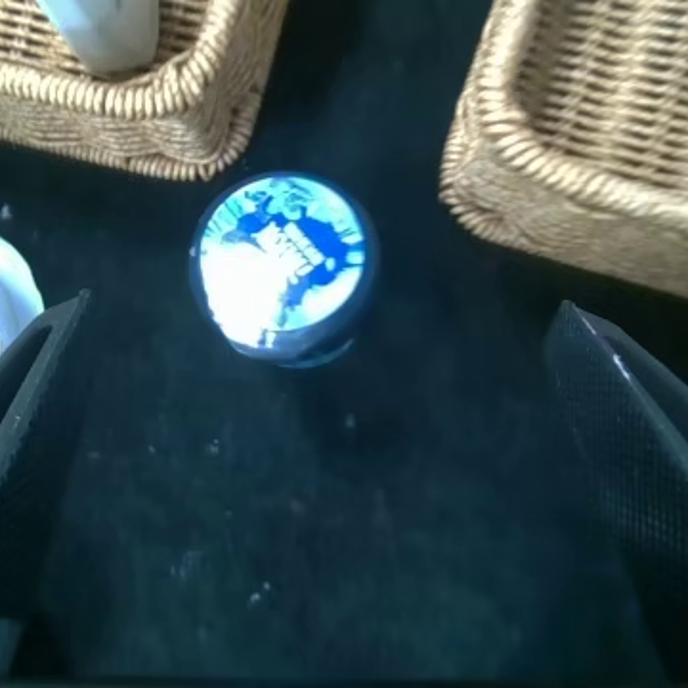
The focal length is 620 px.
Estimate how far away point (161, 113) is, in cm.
17.2
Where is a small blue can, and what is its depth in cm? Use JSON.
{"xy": [285, 266], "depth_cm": 14.8}
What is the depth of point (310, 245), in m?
0.148
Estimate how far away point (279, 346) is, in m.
0.146
